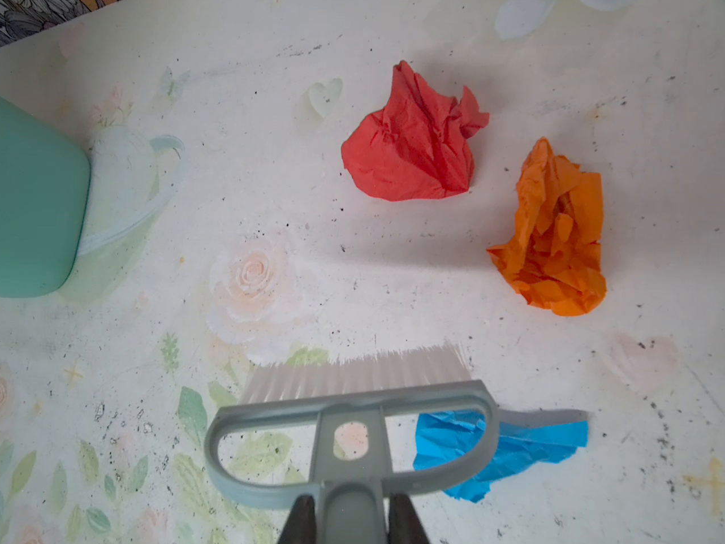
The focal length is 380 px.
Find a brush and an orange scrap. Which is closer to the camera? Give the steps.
Brush: at (349, 404), depth ≈ 13.7 cm
Orange scrap: at (555, 234), depth ≈ 21.6 cm
Depths: 13.7 < 21.6
Closer: brush
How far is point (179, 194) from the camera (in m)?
0.383
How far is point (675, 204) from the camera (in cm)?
22.2
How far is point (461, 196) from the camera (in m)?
0.271
